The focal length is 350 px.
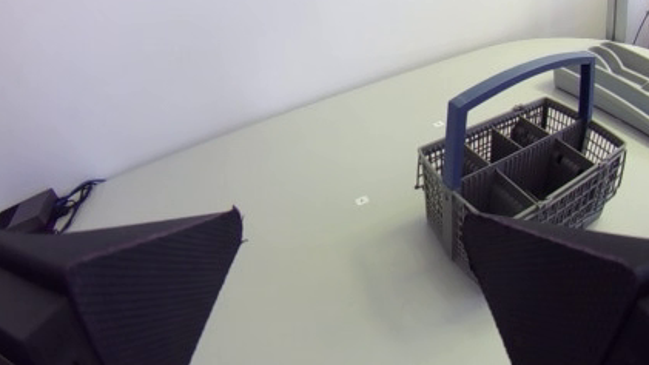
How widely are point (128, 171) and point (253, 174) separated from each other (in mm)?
368

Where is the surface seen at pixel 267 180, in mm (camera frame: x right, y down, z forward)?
(-100, -1, 611)

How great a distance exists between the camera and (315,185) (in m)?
0.574

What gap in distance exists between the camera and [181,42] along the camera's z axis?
653 mm

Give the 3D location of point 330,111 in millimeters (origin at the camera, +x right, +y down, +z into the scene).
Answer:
(13, -156, 762)

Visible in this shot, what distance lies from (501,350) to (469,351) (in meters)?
0.033

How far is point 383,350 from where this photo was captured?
33.2cm

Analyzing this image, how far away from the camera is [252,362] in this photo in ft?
1.149

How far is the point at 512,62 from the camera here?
758 millimetres

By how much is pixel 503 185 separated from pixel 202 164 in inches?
22.90

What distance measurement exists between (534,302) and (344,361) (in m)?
0.314

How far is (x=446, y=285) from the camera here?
372mm

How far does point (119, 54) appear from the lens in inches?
24.35

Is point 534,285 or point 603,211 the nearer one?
point 534,285

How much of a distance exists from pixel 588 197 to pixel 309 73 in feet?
2.114

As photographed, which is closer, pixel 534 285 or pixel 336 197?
pixel 534 285

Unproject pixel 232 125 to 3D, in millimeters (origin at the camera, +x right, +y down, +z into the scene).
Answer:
(-219, -130, 797)

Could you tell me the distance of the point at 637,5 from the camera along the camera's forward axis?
0.895 m

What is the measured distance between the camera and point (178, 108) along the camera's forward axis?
73.1 centimetres

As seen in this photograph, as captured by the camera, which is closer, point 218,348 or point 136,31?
point 218,348

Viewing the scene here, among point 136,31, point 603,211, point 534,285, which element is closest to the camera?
point 534,285

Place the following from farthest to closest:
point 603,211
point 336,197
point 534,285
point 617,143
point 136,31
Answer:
point 136,31
point 336,197
point 603,211
point 617,143
point 534,285

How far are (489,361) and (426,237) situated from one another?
0.185 meters
